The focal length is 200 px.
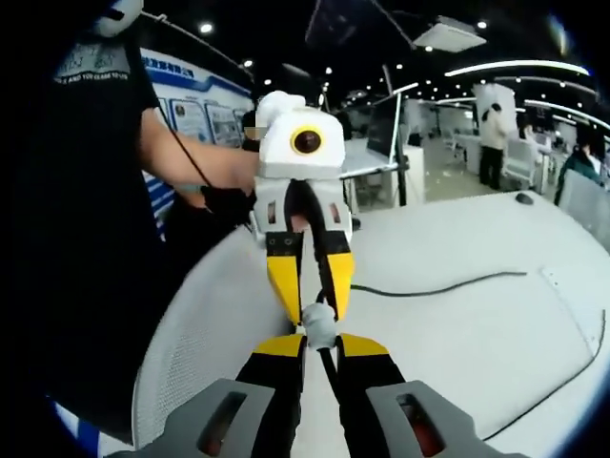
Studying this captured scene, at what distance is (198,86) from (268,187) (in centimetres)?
241.1

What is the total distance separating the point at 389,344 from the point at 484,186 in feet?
11.905

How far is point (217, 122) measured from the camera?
1.997 meters

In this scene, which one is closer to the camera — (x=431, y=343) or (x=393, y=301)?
(x=431, y=343)

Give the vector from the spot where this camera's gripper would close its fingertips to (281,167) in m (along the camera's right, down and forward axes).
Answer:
(-0.031, -0.119, 0.032)

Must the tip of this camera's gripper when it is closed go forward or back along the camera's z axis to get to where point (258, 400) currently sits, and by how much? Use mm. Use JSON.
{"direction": "back", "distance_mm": 80}

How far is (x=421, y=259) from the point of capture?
0.409 m

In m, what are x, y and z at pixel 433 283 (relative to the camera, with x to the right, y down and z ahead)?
(0.233, 0.091, 0.340)

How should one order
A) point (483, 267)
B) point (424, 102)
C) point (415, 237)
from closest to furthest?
point (483, 267)
point (415, 237)
point (424, 102)

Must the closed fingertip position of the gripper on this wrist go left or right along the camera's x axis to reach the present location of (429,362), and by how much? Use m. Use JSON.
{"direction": "right", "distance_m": 0.162}

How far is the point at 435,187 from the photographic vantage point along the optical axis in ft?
8.651

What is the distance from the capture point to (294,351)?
82 millimetres

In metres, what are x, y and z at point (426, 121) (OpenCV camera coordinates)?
(2.901, -2.995, 4.003)

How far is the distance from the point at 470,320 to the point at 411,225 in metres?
0.339

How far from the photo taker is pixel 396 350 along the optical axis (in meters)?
0.250

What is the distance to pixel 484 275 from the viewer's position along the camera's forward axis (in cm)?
31.0

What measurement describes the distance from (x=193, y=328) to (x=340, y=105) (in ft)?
16.414

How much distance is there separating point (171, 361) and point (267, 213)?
8.11 inches

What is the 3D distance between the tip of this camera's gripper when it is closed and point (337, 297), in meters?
0.028

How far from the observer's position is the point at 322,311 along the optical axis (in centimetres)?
11.7

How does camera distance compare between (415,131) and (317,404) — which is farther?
(415,131)

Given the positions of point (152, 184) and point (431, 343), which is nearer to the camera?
point (431, 343)

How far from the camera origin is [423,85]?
11.520ft

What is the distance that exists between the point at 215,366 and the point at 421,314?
0.330 metres

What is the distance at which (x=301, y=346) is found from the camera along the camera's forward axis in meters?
0.090

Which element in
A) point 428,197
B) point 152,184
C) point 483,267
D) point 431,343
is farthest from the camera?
point 428,197

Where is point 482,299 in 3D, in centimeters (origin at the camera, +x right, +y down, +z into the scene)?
(31.7, 11.6, 26.8)
